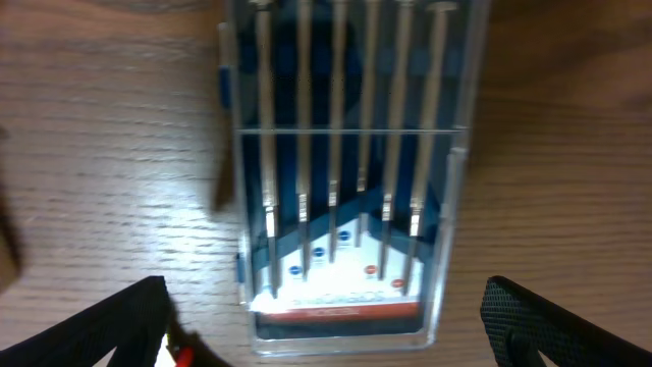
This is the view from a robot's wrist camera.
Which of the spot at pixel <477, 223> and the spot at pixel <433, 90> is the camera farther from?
the spot at pixel <477, 223>
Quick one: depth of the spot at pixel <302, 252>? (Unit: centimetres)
around 11.9 cm
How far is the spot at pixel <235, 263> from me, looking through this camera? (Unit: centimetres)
around 12.8 cm
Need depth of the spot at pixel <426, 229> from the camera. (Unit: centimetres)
around 12.1 cm
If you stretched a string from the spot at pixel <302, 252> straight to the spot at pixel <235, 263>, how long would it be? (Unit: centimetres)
around 2.8 cm
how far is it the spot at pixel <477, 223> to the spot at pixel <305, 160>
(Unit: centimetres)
around 7.4 cm
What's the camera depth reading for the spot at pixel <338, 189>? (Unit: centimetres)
around 11.2 cm
